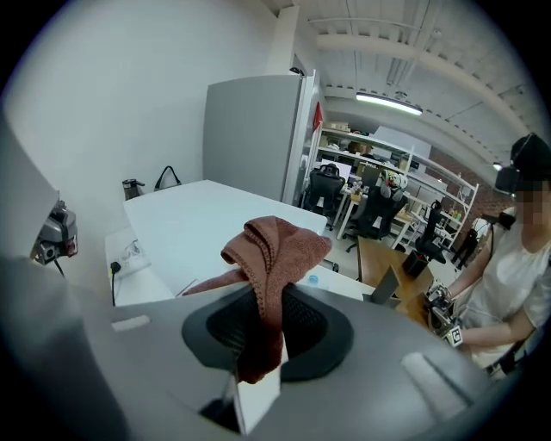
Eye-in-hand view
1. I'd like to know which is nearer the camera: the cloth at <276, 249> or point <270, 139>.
cloth at <276, 249>
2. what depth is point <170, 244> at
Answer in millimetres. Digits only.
153
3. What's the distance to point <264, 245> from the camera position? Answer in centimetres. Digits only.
10.2
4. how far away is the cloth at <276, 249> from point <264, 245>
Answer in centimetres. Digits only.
1.0
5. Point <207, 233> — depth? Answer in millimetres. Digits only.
188
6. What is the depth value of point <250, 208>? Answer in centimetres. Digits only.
29.1
